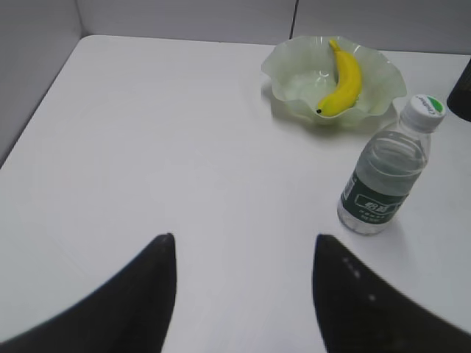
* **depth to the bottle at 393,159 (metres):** 0.336
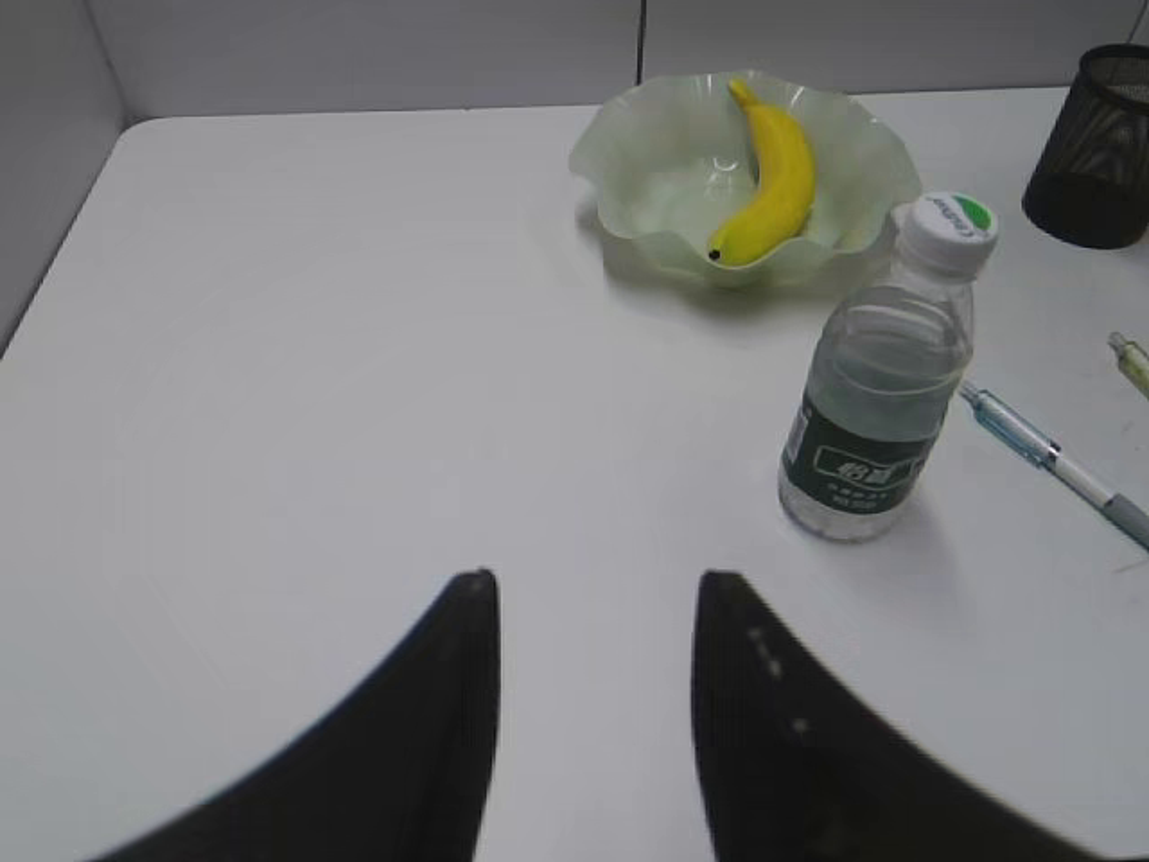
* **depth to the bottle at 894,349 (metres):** 0.337
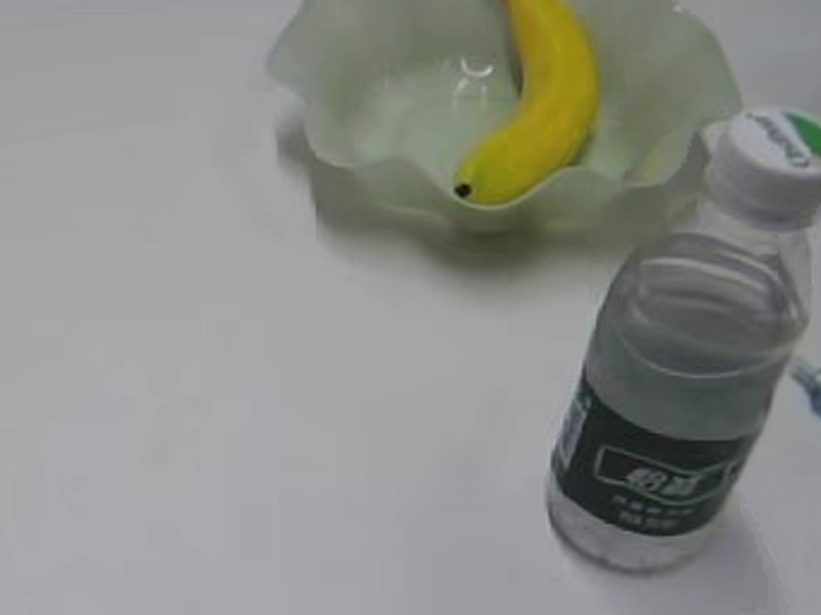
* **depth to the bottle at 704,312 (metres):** 0.333
